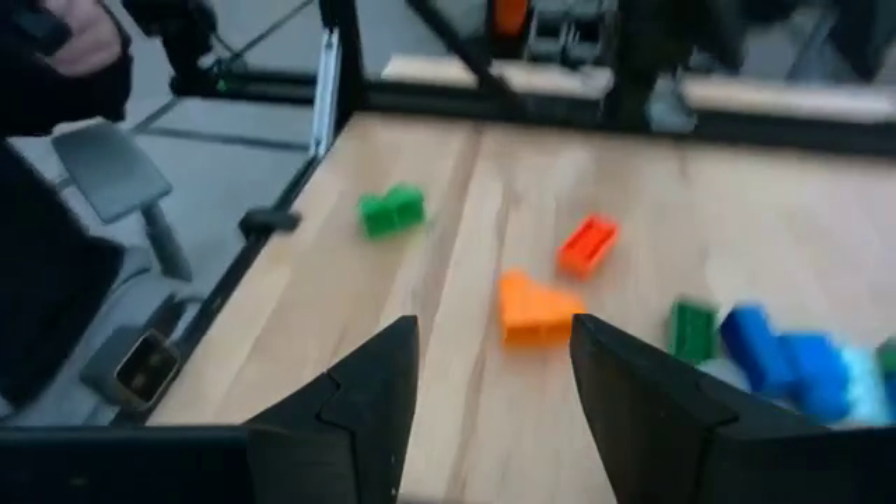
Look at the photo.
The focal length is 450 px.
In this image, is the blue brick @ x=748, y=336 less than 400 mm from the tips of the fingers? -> Yes
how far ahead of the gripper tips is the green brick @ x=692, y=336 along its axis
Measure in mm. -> 202 mm
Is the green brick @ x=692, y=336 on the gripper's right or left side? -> Right
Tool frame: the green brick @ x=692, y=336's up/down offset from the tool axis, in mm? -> 122 mm down
